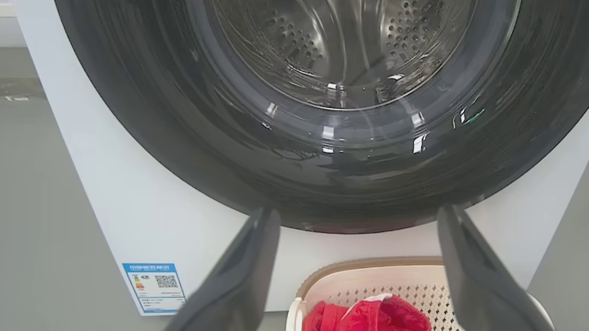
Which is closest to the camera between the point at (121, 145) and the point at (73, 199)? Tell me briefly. Closer: the point at (121, 145)
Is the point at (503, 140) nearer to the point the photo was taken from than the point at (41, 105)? yes
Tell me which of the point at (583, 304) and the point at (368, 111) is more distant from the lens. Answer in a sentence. The point at (583, 304) sits farther back.
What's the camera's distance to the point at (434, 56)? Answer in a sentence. I'd say 0.421 m.
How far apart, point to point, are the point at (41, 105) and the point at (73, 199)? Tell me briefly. Roughly 0.425 m in a straight line.
